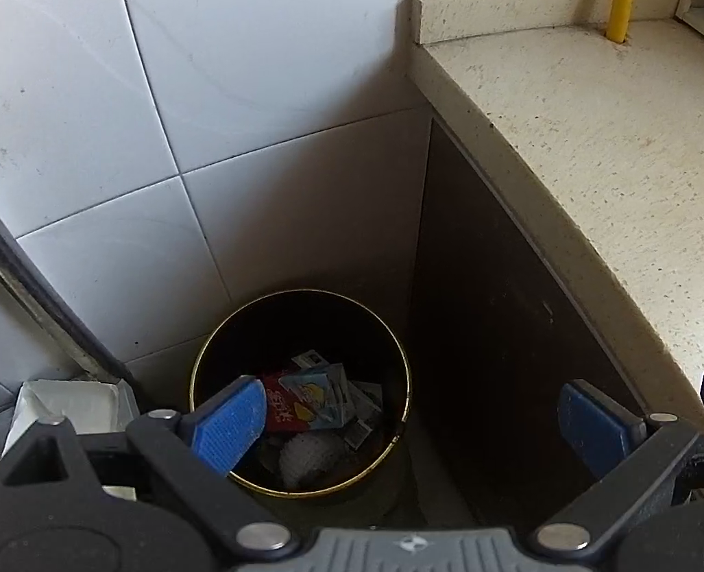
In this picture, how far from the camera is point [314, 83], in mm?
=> 378 millimetres
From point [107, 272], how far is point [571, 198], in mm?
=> 387 millimetres
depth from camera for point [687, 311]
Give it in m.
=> 0.22 metres
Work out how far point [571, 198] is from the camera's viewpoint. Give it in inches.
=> 11 inches
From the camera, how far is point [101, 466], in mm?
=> 82 millimetres
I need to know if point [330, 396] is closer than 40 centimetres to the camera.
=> no
